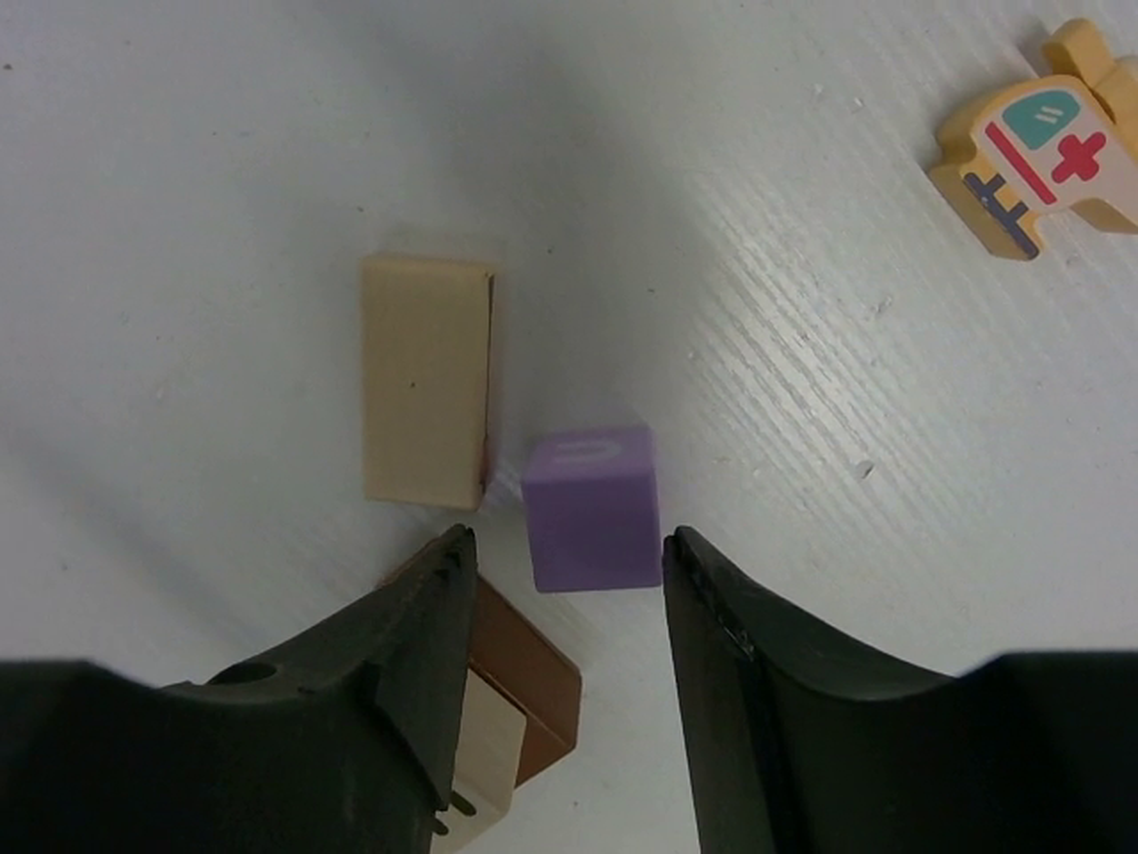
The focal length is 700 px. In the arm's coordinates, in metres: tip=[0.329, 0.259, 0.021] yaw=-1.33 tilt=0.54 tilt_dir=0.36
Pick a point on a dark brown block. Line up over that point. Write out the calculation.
Dark brown block: at (534, 673)
Where the gripper would land: (570, 527)
Error right in the picture ≈ -0.011 m
Error up in the picture ≈ -0.049 m
Picture right, in the arm's axes = (cos(yaw), sin(yaw)) = (cos(-1.33), sin(-1.33)) = (0.238, -0.971)
Picture up, in the arm's axes = (-sin(yaw), cos(yaw)) = (0.971, 0.238)
Move = error right × picture right + error up × picture up = -0.011 × (0.238, -0.971) + (-0.049) × (0.971, 0.238) = (-0.050, -0.001) m
Goal = tip + move = (0.329, 0.259) + (-0.050, -0.001) = (0.279, 0.258) m
Length of the move = √((-0.050)² + (-0.001)²) = 0.050 m
Lined up to begin with (within 0.02 m)? 0.050 ≥ 0.02, so no
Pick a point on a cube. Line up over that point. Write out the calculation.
Cube: at (591, 507)
Where the gripper would land: (570, 527)
Error right in the picture ≈ 0.004 m
Error up in the picture ≈ 0.005 m
Picture right, in the arm's axes = (cos(yaw), sin(yaw)) = (cos(-1.33), sin(-1.33)) = (0.238, -0.971)
Picture up, in the arm's axes = (-sin(yaw), cos(yaw)) = (0.971, 0.238)
Move = error right × picture right + error up × picture up = 0.004 × (0.238, -0.971) + 0.005 × (0.971, 0.238) = (0.006, -0.003) m
Goal = tip + move = (0.329, 0.259) + (0.006, -0.003) = (0.335, 0.256) m
Length of the move = √(0.006² + (-0.003)²) = 0.007 m
Lined up to begin with (within 0.02 m)? 0.007 < 0.02, so yes
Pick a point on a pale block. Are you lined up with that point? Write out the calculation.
Pale block: at (477, 762)
Where the gripper would land: (570, 527)
Error right in the picture ≈ -0.019 m
Error up in the picture ≈ -0.045 m
Picture right, in the arm's axes = (cos(yaw), sin(yaw)) = (cos(-1.33), sin(-1.33)) = (0.238, -0.971)
Picture up, in the arm's axes = (-sin(yaw), cos(yaw)) = (0.971, 0.238)
Move = error right × picture right + error up × picture up = -0.019 × (0.238, -0.971) + (-0.045) × (0.971, 0.238) = (-0.048, 0.008) m
Goal = tip + move = (0.329, 0.259) + (-0.048, 0.008) = (0.281, 0.267) m
Length of the move = √((-0.048)² + 0.008²) = 0.049 m
Lined up (within 0.02 m)? 0.049 ≥ 0.02, so no
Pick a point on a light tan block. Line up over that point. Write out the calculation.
Light tan block: at (427, 379)
Where the gripper would land: (570, 527)
Error right in the picture ≈ -0.035 m
Error up in the picture ≈ 0.030 m
Picture right, in the arm's axes = (cos(yaw), sin(yaw)) = (cos(-1.33), sin(-1.33)) = (0.238, -0.971)
Picture up, in the arm's axes = (-sin(yaw), cos(yaw)) = (0.971, 0.238)
Move = error right × picture right + error up × picture up = -0.035 × (0.238, -0.971) + 0.030 × (0.971, 0.238) = (0.021, 0.041) m
Goal = tip + move = (0.329, 0.259) + (0.021, 0.041) = (0.350, 0.300) m
Length of the move = √(0.021² + 0.041²) = 0.046 m
Lined up to begin with (within 0.02 m)? 0.046 ≥ 0.02, so no
